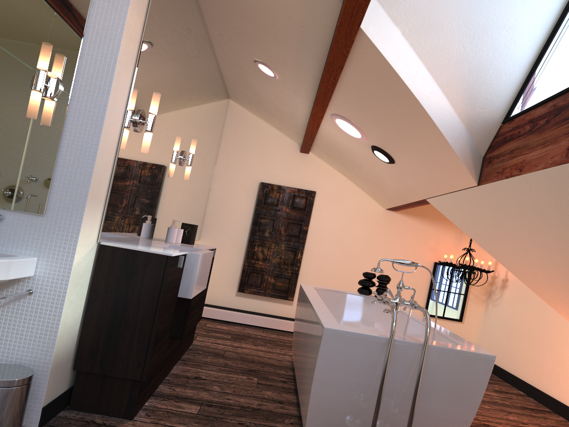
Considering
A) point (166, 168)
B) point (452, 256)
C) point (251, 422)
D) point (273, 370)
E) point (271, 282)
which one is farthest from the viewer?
point (271, 282)

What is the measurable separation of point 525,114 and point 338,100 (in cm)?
128

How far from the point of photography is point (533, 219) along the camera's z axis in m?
2.67

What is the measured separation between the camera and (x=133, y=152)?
8.75ft

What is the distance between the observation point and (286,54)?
131 inches

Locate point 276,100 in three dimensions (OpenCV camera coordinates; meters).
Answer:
(-0.07, -1.23, 4.58)

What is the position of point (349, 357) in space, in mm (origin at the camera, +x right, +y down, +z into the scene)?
(298, 573, 2265)

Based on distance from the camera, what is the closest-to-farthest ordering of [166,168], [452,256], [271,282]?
[166,168], [452,256], [271,282]

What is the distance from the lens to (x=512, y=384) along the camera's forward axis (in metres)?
4.74

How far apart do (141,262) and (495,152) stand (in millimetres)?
2145

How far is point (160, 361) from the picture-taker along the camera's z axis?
9.05 ft

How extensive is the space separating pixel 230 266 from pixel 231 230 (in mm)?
410

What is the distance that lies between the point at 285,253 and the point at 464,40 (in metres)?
3.39

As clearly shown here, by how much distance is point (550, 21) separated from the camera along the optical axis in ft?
8.37

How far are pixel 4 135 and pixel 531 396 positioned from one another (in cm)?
450

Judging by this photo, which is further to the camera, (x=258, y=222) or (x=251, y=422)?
(x=258, y=222)

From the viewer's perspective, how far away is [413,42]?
2.59 meters

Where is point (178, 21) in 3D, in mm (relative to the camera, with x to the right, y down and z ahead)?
(-655, -1299, 3030)

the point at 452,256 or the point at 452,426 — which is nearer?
the point at 452,426

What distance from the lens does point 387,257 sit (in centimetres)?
571

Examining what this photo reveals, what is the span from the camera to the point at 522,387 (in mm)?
4555

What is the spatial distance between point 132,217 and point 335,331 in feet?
4.62

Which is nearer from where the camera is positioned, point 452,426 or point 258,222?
point 452,426
